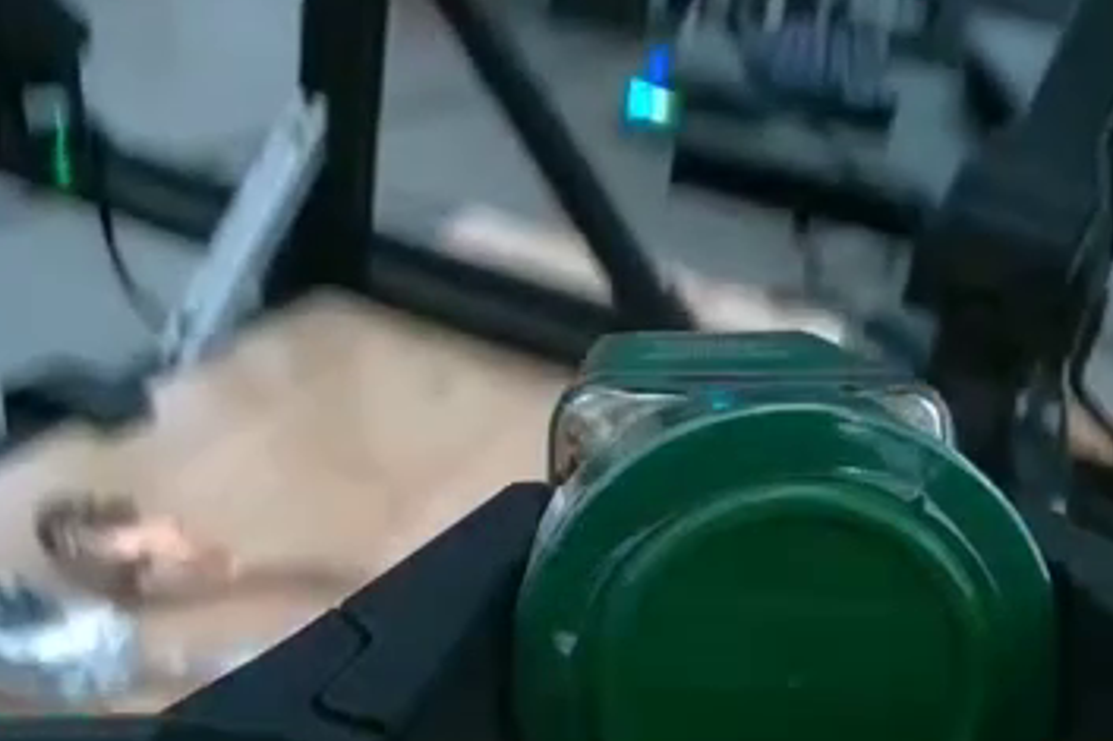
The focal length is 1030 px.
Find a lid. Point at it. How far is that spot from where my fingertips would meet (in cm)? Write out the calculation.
Where the fingertips would meet: at (776, 522), depth ≈ 10.9 cm
Lid: at (783, 666), depth ≈ 8.0 cm
Forward = object depth - fingertip depth = 8.0 - 10.9 = -2.9 cm
Right of the fingertips ≈ -0.2 cm
Down from the fingertips ≈ 0.6 cm
Distance = √(forward² + right² + down²) = √((-2.9)² + (-0.2)² + 0.6²) = 3.0 cm
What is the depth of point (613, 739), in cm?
8.0
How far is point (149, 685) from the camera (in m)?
0.319
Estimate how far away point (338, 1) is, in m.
0.490
